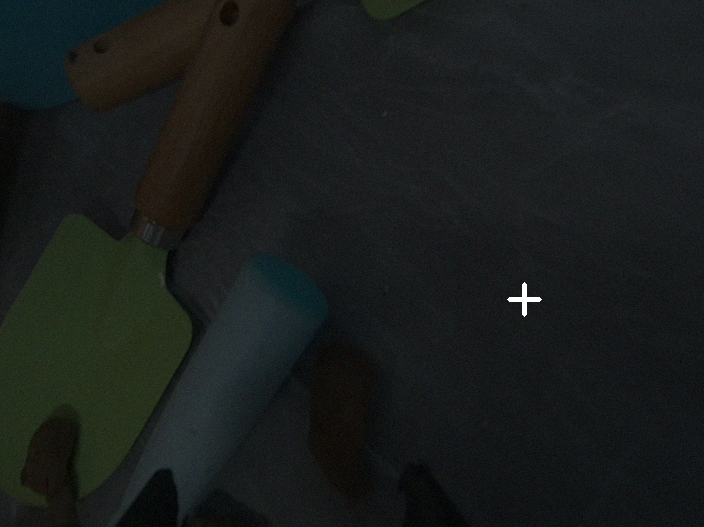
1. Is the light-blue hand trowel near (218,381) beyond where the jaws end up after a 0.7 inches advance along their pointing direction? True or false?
True
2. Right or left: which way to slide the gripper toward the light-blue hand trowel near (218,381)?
Left
